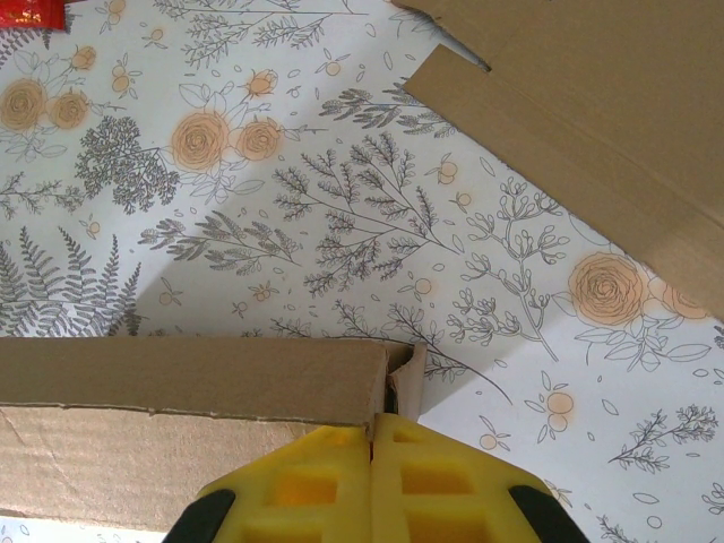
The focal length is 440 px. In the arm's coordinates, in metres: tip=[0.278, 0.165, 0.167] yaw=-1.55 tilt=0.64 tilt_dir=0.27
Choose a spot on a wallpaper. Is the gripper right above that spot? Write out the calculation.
Wallpaper: at (224, 169)
Going straight down, the gripper lands at: (417, 385)
Error right in the image ≈ -0.117 m
Error up in the image ≈ 0.134 m
Image right, in the arm's axes = (cos(yaw), sin(yaw)) = (cos(-1.55), sin(-1.55)) = (0.021, -1.000)
Image up, in the arm's axes = (-sin(yaw), cos(yaw)) = (1.000, 0.021)
Move = error right × image right + error up × image up = -0.117 × (0.021, -1.000) + 0.134 × (1.000, 0.021) = (0.132, 0.120) m
New position = tip + move = (0.278, 0.165) + (0.132, 0.120) = (0.410, 0.285) m
Length of the move = √(0.132² + 0.120²) = 0.178 m
Lined up (within 0.02 m)? 0.178 ≥ 0.02, so no
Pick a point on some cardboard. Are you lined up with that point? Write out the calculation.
Cardboard: at (596, 101)
Going straight down, the gripper lands at: (417, 385)
Error right in the image ≈ 0.104 m
Error up in the image ≈ 0.150 m
Image right, in the arm's axes = (cos(yaw), sin(yaw)) = (cos(-1.55), sin(-1.55)) = (0.021, -1.000)
Image up, in the arm's axes = (-sin(yaw), cos(yaw)) = (1.000, 0.021)
Move = error right × image right + error up × image up = 0.104 × (0.021, -1.000) + 0.150 × (1.000, 0.021) = (0.152, -0.101) m
New position = tip + move = (0.278, 0.165) + (0.152, -0.101) = (0.430, 0.064) m
Length of the move = √(0.152² + (-0.101)²) = 0.182 m
Lined up (within 0.02 m)? 0.182 ≥ 0.02, so no
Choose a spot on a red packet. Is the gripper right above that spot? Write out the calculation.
Red packet: at (46, 19)
Going straight down, the gripper lands at: (417, 385)
Error right in the image ≈ -0.253 m
Error up in the image ≈ 0.255 m
Image right, in the arm's axes = (cos(yaw), sin(yaw)) = (cos(-1.55), sin(-1.55)) = (0.021, -1.000)
Image up, in the arm's axes = (-sin(yaw), cos(yaw)) = (1.000, 0.021)
Move = error right × image right + error up × image up = -0.253 × (0.021, -1.000) + 0.255 × (1.000, 0.021) = (0.250, 0.258) m
New position = tip + move = (0.278, 0.165) + (0.250, 0.258) = (0.528, 0.423) m
Length of the move = √(0.250² + 0.258²) = 0.359 m
Lined up (within 0.02 m)? 0.359 ≥ 0.02, so no
